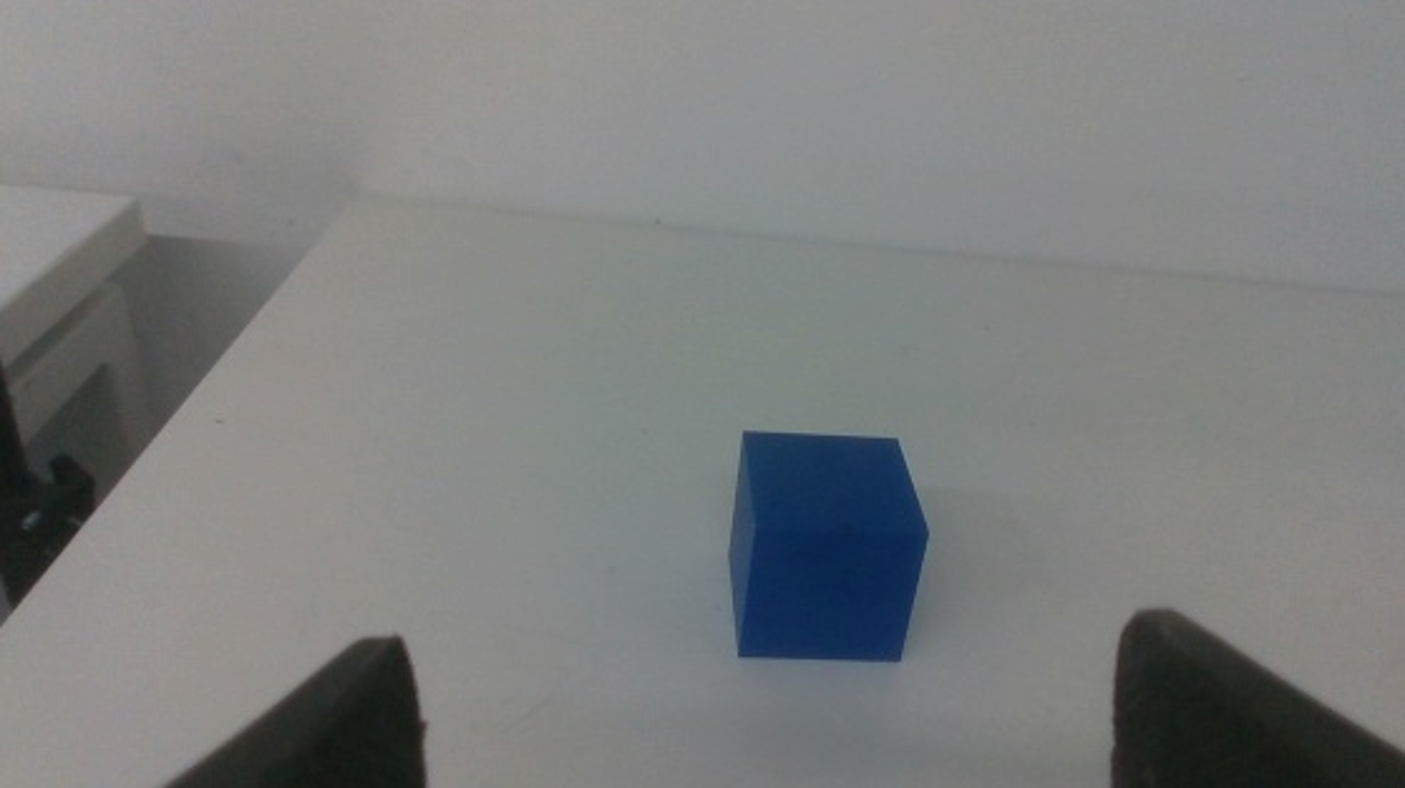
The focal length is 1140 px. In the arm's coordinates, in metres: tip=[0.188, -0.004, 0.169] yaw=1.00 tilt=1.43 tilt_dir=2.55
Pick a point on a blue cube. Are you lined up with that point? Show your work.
Blue cube: pixel (827, 540)
Spot straight below the gripper: below the image
Gap right in the image ≈ 0.031 m
Gap up in the image ≈ 0.168 m
Image right, in the arm's axes = (cos(yaw), sin(yaw)) = (cos(1.00), sin(1.00)) = (0.540, 0.841)
Image up, in the arm's axes = (-sin(yaw), cos(yaw)) = (-0.841, 0.540)
Move = gap right × image right + gap up × image up = 0.031 × (0.540, 0.841) + 0.168 × (-0.841, 0.540) = (-0.125, 0.117) m
New position = tip + move = (0.188, -0.004) + (-0.125, 0.117) = (0.063, 0.113) m
Length of the move = √((-0.125)² + 0.117²) = 0.171 m
Lined up (within 0.02 m)? 0.171 ≥ 0.02, so no
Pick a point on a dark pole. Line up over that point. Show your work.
Dark pole: pixel (31, 512)
Spot straight below the gripper: below the image
Gap right in the image ≈ -0.269 m
Gap up in the image ≈ 0.298 m
Image right, in the arm's axes = (cos(yaw), sin(yaw)) = (cos(1.00), sin(1.00)) = (0.540, 0.841)
Image up, in the arm's axes = (-sin(yaw), cos(yaw)) = (-0.841, 0.540)
Move = gap right × image right + gap up × image up = -0.269 × (0.540, 0.841) + 0.298 × (-0.841, 0.540) = (-0.396, -0.065) m
New position = tip + move = (0.188, -0.004) + (-0.396, -0.065) = (-0.208, -0.069) m
Length of the move = √((-0.396)² + (-0.065)²) = 0.401 m
Lined up already (within 0.02 m)? 0.401 ≥ 0.02, so no
